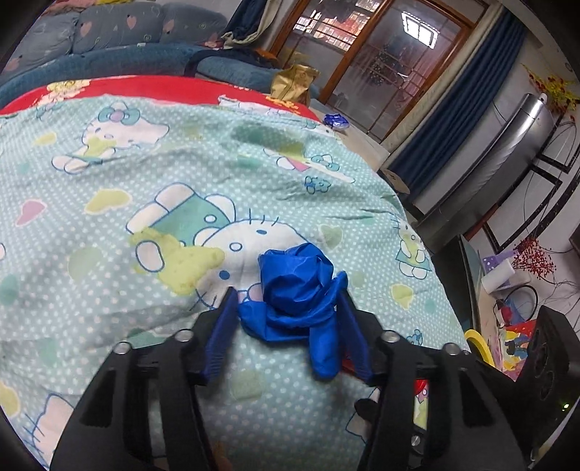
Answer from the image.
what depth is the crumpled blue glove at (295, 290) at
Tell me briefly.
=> The depth is 10.1 centimetres.
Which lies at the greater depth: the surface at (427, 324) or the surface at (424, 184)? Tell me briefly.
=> I think the surface at (424, 184).
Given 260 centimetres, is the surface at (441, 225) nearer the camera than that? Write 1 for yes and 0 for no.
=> 1
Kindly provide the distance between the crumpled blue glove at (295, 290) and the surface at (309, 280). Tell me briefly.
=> 0.8 centimetres or so.
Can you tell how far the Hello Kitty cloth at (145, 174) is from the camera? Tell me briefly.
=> It's roughly 13.7 centimetres from the lens.
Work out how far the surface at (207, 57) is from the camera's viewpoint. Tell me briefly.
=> Around 125.4 centimetres.
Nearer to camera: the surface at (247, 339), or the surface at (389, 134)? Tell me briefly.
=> The closer one is the surface at (247, 339).
